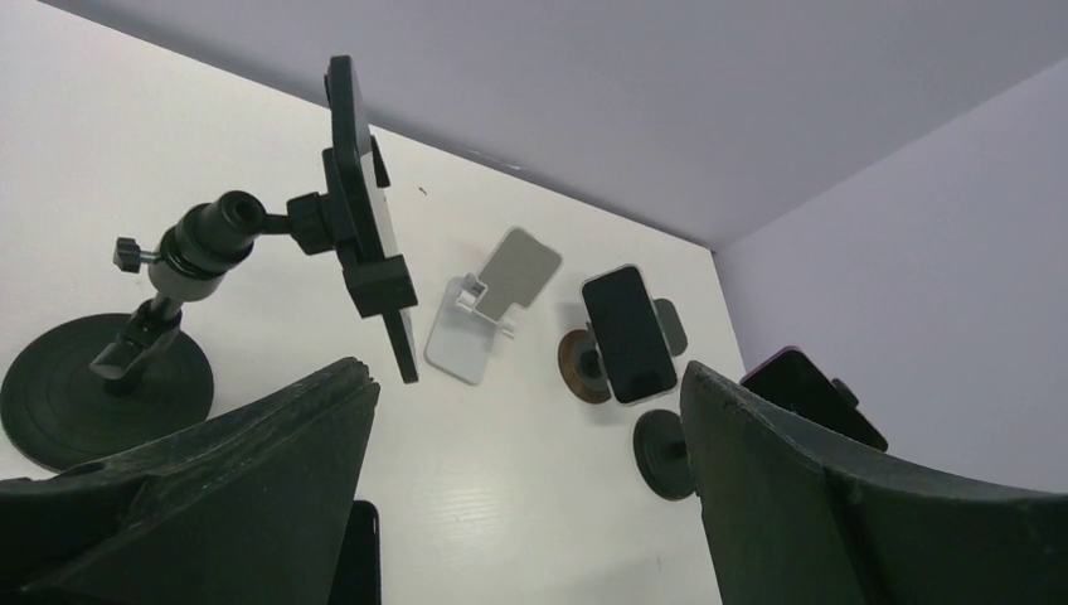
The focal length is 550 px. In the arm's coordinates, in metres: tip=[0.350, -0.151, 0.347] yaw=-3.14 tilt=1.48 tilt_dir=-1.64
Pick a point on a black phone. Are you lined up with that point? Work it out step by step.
Black phone: at (787, 381)
Going straight down, the gripper lands at: (245, 539)
Error right in the image ≈ 0.396 m
Error up in the image ≈ 0.159 m
Image right, in the arm's axes = (cos(yaw), sin(yaw)) = (cos(-3.14), sin(-3.14)) = (-1.000, -0.002)
Image up, in the arm's axes = (-sin(yaw), cos(yaw)) = (0.002, -1.000)
Move = error right × image right + error up × image up = 0.396 × (-1.000, -0.002) + 0.159 × (0.002, -1.000) = (-0.396, -0.160) m
Target = tip + move = (0.350, -0.151) + (-0.396, -0.160) = (-0.046, -0.311) m
Length of the move = √((-0.396)² + (-0.160)²) = 0.427 m
Lined up (within 0.02 m)? 0.427 ≥ 0.02, so no
